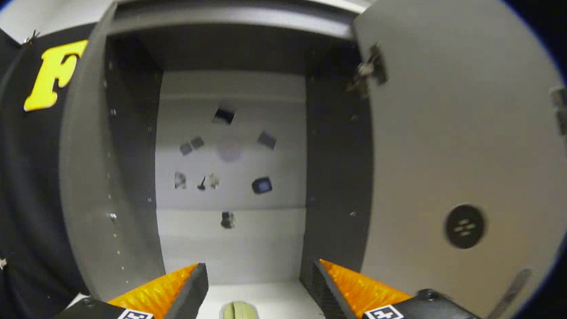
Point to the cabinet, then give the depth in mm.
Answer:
(126, 142), 288 mm

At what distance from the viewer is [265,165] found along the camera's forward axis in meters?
0.502

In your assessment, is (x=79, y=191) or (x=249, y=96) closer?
(x=79, y=191)

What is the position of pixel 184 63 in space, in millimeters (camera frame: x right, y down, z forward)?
(-200, -235, 395)

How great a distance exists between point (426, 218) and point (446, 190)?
37 mm

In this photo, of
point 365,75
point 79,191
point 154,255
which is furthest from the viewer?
point 154,255

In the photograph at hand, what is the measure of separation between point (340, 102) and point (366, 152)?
4.71 inches

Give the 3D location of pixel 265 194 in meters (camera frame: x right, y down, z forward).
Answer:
(-0.040, 0.092, 0.499)

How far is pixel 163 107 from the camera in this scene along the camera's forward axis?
0.442 meters

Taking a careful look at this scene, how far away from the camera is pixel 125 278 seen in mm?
227

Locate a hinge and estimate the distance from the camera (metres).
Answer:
(372, 73), 0.249 metres

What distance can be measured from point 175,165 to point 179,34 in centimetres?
31.3

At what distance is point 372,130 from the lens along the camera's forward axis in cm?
26.3

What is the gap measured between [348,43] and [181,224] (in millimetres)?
523

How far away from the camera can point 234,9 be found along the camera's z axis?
0.771 feet

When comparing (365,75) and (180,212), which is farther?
(180,212)

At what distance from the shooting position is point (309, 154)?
1.667ft

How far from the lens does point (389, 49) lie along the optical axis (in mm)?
206

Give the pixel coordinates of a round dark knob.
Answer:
[464, 226]

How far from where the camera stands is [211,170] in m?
0.469
